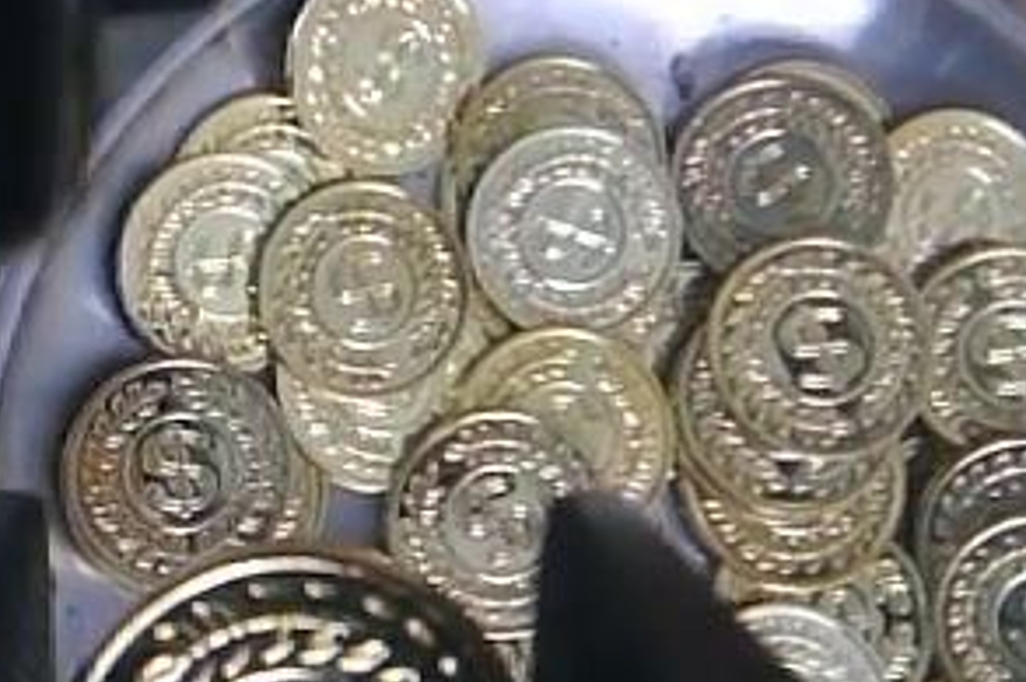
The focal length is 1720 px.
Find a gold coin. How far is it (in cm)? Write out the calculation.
Position in the image: (383, 43)
Endpoints: (288, 64), (481, 64)
Span in pixels = 481 − 288 = 193 px
True span ≈ 3.2 cm
Distance from the camera = focal length × true span / span in pixels = 1720 × 3.2 / 193 = 28.5 cm
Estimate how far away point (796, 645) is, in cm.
26.7
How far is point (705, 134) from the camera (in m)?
0.279
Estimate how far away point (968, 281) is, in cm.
27.6
